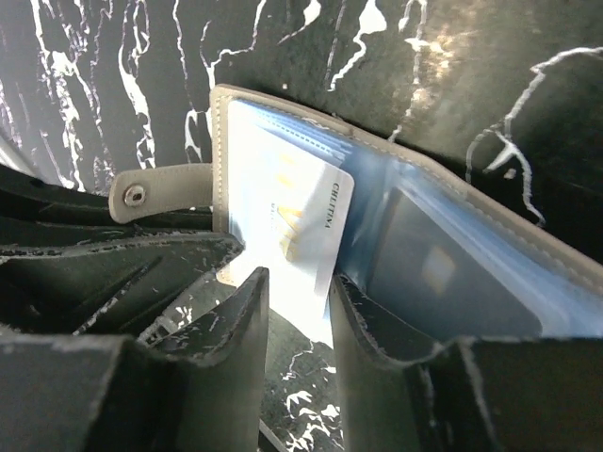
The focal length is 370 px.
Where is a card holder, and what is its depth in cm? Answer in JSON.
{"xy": [431, 249], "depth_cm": 10.3}
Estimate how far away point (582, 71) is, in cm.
7.9
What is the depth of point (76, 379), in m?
0.03
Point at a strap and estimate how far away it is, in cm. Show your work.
Position in the image: (141, 193)
Endpoints: (108, 200), (211, 179)
Size in pixels = √((211 − 108)² + (200 − 179)²) = 105 px
True size ≈ 4.3 cm
Distance = focal length × true size / size in pixels = 370 × 4.3 / 105 = 15.2 cm
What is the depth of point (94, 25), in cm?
18.9
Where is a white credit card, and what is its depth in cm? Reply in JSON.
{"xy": [289, 198], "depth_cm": 13.5}
